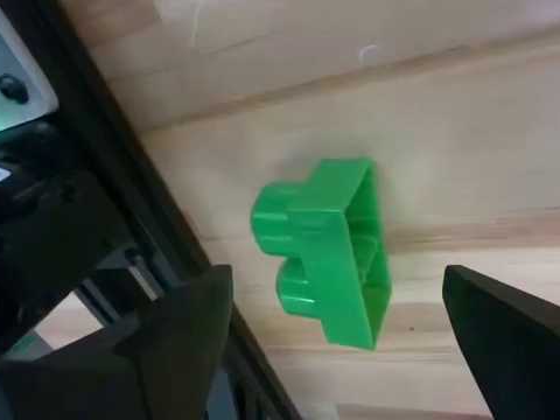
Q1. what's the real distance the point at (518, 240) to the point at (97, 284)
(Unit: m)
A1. Approximately 0.184 m.

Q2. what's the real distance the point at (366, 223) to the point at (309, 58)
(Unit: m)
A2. Approximately 0.058 m.

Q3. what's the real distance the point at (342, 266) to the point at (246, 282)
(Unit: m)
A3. Approximately 0.082 m.

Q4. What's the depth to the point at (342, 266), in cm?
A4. 11.7 cm, roughly.

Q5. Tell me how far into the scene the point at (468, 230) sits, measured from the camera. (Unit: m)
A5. That's 0.131 m.

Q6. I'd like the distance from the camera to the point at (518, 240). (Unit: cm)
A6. That's 12.7 cm.

